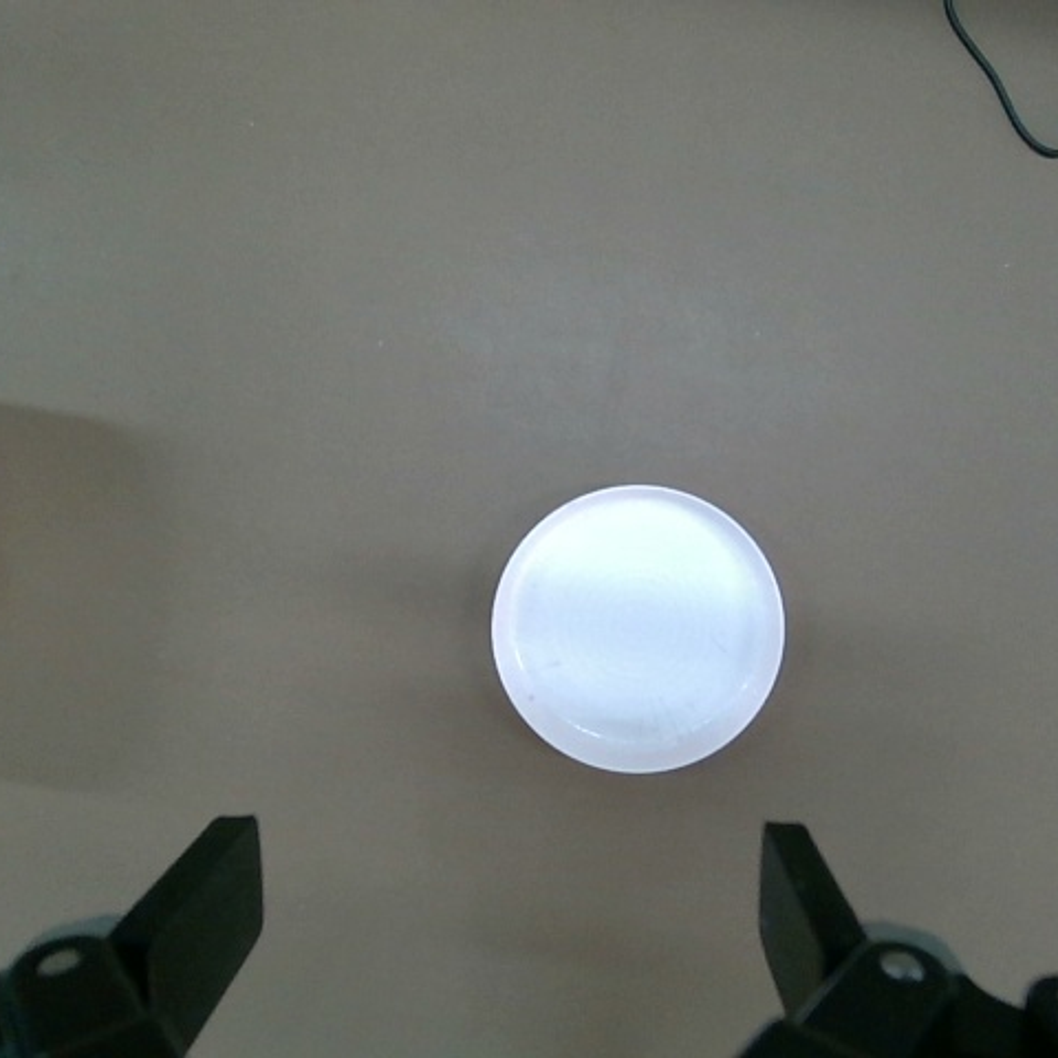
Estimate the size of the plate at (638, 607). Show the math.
Physical span ≈ 18.4 cm
Opposite edges: (492, 629), (783, 629)
Apparent span = 783 - 492 = 291 px
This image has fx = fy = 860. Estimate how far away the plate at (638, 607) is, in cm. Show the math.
Distance from the camera = focal length × physical span / apparent span = 860 × 18.4 / 291 = 54.4 cm
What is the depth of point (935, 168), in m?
0.526
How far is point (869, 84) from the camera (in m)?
0.523
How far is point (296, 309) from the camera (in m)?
0.552
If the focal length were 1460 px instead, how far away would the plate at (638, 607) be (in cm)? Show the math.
Distance from the camera = focal length × physical span / apparent span = 1460 × 18.4 / 291 = 92.3 cm
